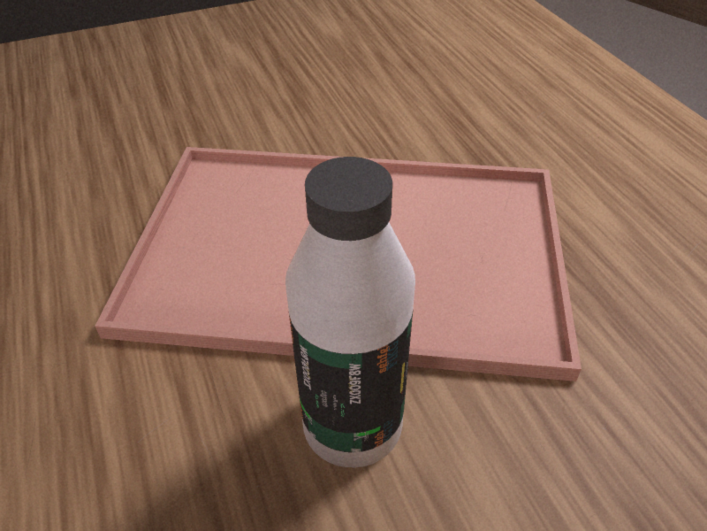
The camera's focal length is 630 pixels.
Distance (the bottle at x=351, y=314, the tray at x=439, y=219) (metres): 0.214
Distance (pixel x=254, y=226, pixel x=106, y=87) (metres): 0.241
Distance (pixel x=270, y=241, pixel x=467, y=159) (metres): 0.168
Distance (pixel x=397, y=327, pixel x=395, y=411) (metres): 0.064
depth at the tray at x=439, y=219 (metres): 0.429
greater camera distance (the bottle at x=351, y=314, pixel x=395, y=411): pixel x=395, y=411
